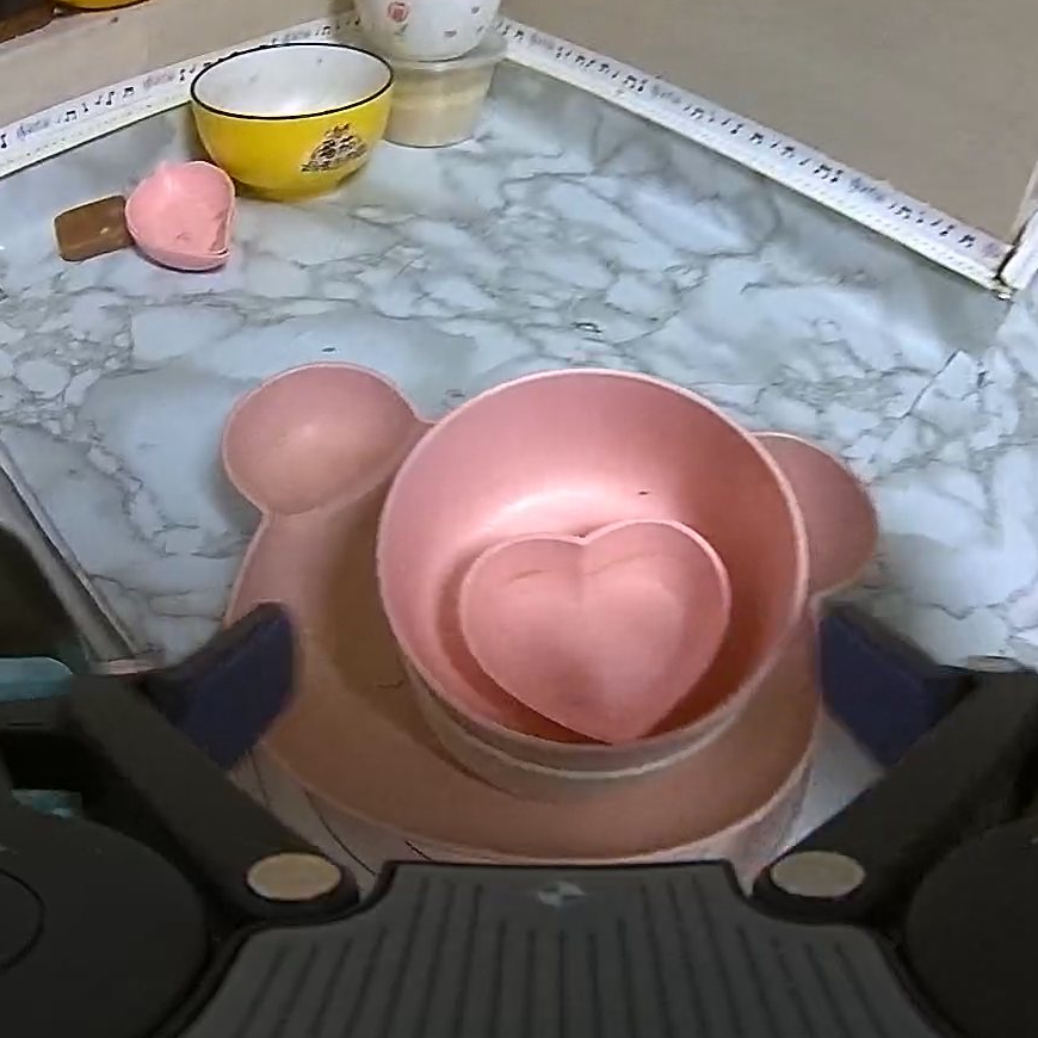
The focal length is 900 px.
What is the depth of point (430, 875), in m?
0.060
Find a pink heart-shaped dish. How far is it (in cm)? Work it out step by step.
Pixel: (597, 624)
Edge pixels: (466, 653), (731, 615)
Size in pixels = sqrt((731 - 466)^2 + (653 - 615)^2) = 268 px
Real size: about 7.8 cm
Distance = focal length * real size / size in pixels = 900 * 7.8 / 268 = 26.2 cm
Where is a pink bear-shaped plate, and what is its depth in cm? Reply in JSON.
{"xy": [317, 442], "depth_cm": 33.6}
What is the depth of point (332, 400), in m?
0.342
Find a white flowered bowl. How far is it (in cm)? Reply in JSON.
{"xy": [428, 4], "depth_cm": 54.1}
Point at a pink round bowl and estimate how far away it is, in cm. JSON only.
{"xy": [567, 477], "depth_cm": 28.0}
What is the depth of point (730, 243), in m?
0.575
